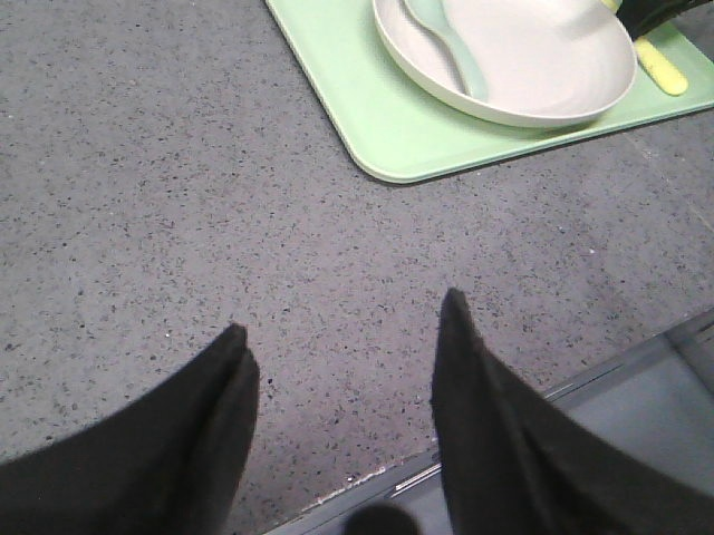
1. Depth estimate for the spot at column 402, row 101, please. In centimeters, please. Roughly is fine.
42 centimeters
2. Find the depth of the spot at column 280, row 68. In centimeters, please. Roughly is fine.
42 centimeters
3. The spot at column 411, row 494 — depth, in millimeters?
269 millimeters
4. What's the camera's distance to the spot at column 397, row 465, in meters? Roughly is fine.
0.28 meters
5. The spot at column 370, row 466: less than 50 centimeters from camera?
yes
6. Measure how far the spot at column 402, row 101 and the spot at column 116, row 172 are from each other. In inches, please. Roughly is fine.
8 inches
